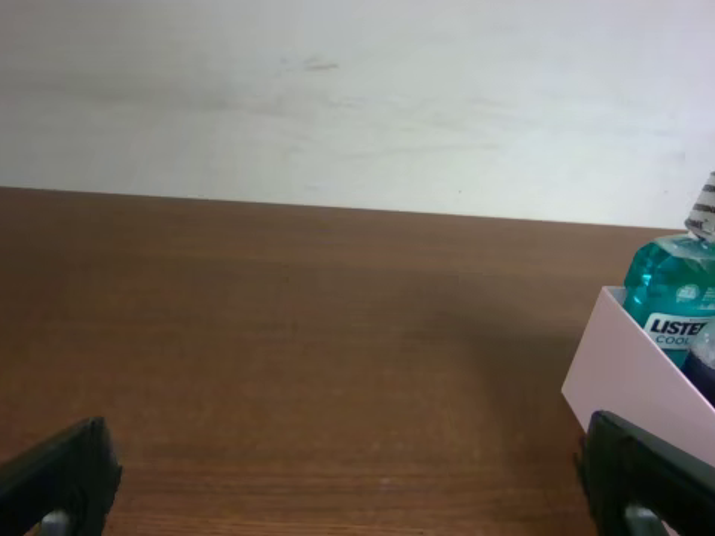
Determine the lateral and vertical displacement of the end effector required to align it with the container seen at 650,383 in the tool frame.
It's 171 millimeters to the right and 108 millimeters down.

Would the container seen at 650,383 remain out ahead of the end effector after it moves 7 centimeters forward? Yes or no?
Yes.

